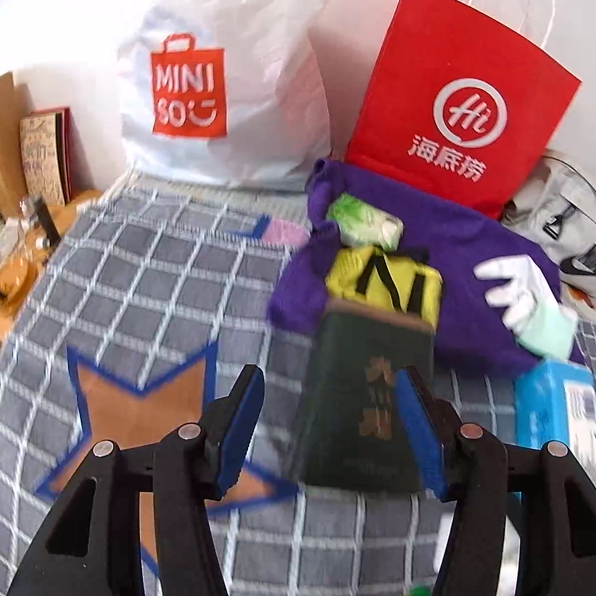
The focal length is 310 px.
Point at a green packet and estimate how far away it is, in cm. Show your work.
Pixel: (364, 223)
Edges: (328, 210), (397, 244)
Size in pixels = sqrt((397 - 328)^2 + (244 - 210)^2) = 77 px
Real size ≈ 7.7 cm
Distance = focal length * real size / size in pixels = 310 * 7.7 / 77 = 31.0 cm
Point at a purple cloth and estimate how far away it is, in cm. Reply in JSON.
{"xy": [477, 349], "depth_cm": 23.9}
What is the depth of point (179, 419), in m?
0.18
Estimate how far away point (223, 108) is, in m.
0.21
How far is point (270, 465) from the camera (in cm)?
18.1
